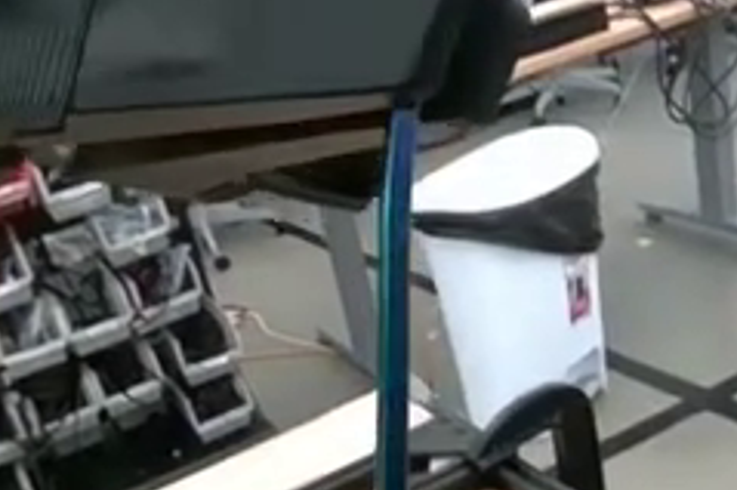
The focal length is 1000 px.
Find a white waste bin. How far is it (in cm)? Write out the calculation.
Location: (504, 208)
Edges: (440, 296), (598, 252)
Apparent span = √((598 - 440)² + (296 - 252)²) = 164 px
True span ≈ 36.0 cm
Distance = focal length × true span / apparent span = 1000 × 36.0 / 164 = 219.5 cm
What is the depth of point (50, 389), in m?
2.245
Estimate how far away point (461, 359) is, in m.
2.351
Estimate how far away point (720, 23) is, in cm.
249.7
